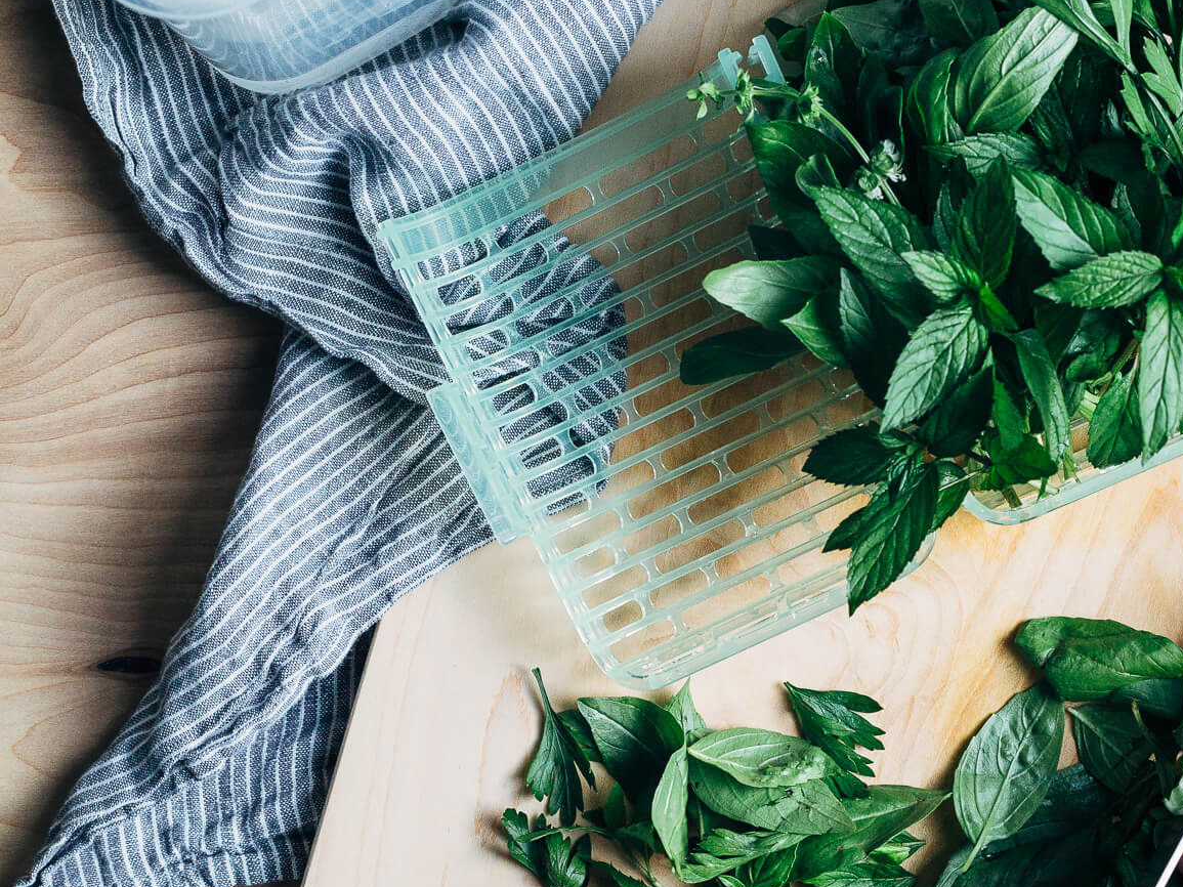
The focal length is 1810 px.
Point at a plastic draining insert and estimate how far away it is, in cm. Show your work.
Position in the image: (617, 399)
Opposite edges: (554, 154), (720, 658)
Apparent size = sqrt((720 - 554)^2 + (658 - 154)^2) = 531 px
Real size ≈ 17.3 cm
Depth = focal length * real size / apparent size = 1810 * 17.3 / 531 = 59.0 cm
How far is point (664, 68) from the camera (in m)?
0.60
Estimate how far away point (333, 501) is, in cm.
60.2
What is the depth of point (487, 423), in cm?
57.4
